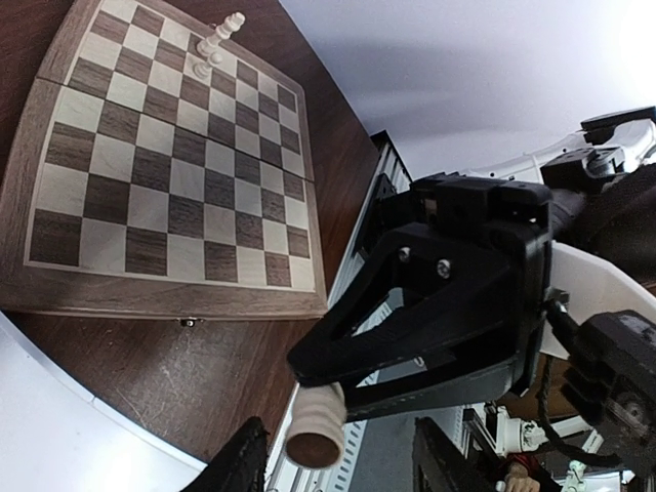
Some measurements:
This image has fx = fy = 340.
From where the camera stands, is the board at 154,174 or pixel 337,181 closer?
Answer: The board at 154,174.
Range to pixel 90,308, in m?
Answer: 0.159 m.
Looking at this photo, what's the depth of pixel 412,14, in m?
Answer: 0.479 m.
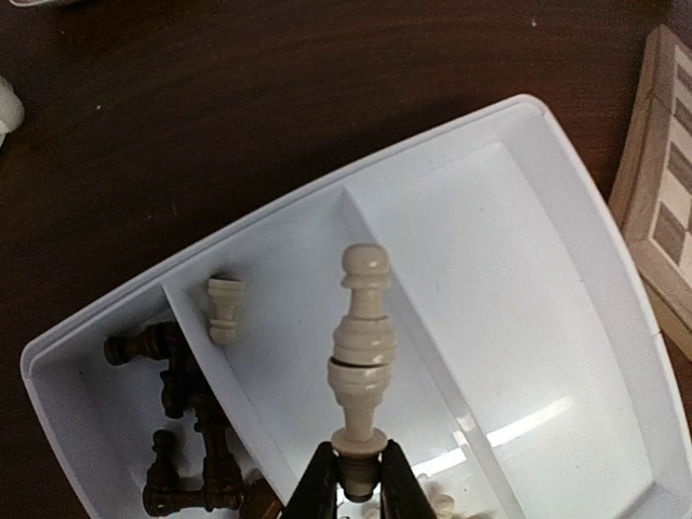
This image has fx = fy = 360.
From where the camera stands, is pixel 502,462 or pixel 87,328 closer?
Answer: Pixel 87,328.
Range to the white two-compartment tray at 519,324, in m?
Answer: 0.167 m.
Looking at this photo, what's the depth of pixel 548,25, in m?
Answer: 0.213 m.
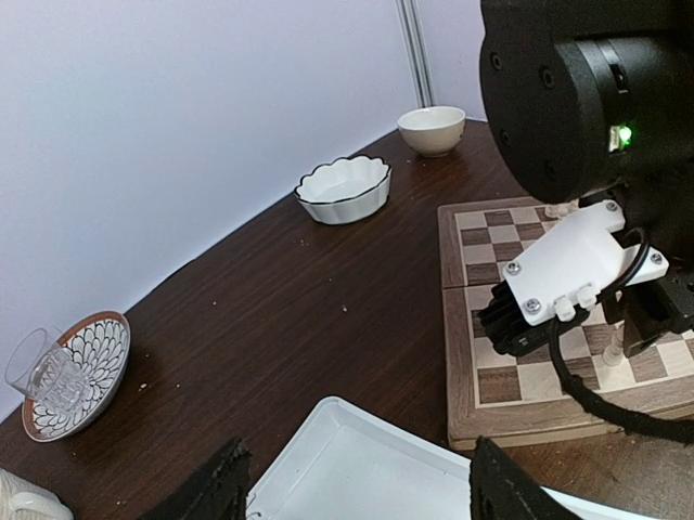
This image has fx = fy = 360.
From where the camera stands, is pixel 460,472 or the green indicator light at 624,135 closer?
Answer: The green indicator light at 624,135.
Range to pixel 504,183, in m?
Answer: 0.482 m.
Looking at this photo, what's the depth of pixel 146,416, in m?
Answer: 0.323 m.
